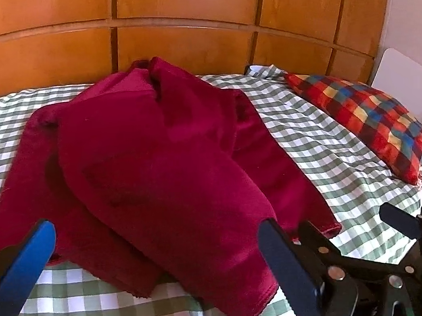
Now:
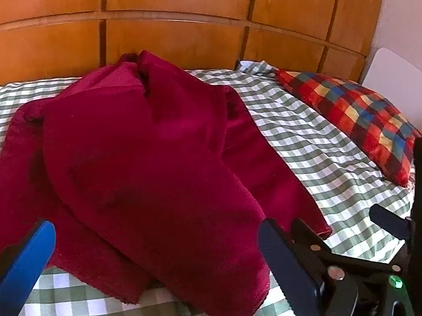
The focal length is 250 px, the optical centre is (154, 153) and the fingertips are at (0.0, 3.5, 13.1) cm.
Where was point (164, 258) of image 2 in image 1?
[175, 252]
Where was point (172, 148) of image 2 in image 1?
[183, 147]
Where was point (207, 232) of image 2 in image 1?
[217, 228]
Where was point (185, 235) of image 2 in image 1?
[196, 230]
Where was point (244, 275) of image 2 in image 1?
[252, 271]
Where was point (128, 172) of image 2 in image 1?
[141, 171]
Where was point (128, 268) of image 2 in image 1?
[141, 263]
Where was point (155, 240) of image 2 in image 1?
[167, 235]
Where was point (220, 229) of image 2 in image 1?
[230, 227]
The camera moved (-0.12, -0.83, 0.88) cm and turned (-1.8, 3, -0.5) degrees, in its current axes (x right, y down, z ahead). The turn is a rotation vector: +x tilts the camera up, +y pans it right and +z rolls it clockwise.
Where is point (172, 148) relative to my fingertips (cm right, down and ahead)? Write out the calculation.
Same point in image 1: (183, 147)
Lens distortion: small
Without the rotation = (183, 147) rotated by (1.8, -3, 0.5) degrees = (170, 139)
Disparity in y = 139 − 148 = -9 px, too small to triangulate
Estimated depth ≈ 22.5 cm
Right of the camera = (x − centre x) × depth ÷ focal length = (172 − 154) × 22.5 ÷ 250 = 1.6 cm
Down from the camera = (y − centre y) × depth ÷ focal length = (148 − 153) × 22.5 ÷ 250 = -0.5 cm
From the fingertips = (right, down, depth) − fingertips = (1.6, -0.5, 22.5) − (0.0, 3.5, 13.1) = (1.6, -4.0, 9.4) cm
Is that point where the fingertips would close? no
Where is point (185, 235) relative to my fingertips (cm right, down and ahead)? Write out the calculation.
Same point in image 1: (196, 230)
Lens distortion: small
Without the rotation = (196, 230) rotated by (1.8, -3, 0.5) degrees = (182, 221)
Disparity in y = 221 − 235 = -14 px
Pixels from centre = 221 − 153 = 68 px
Depth = (focal length × move down − pixels from centre × move ahead) ÷ disparity = (250 × (-0.83) − 68 × 0.88) ÷ (-14) = (-207.5 − 59.84) ÷ (-14) = -267.34 ÷ (-14) = 19.1 cm
Right of the camera ≈ 2.4 cm
Down from the camera ≈ 6.5 cm
From the fingertips = (right, down, depth) − fingertips = (2.4, 6.5, 19.1) − (0.0, 3.5, 13.1) = (2.4, 3.0, 6.0) cm
Is that point where the fingertips would close? no
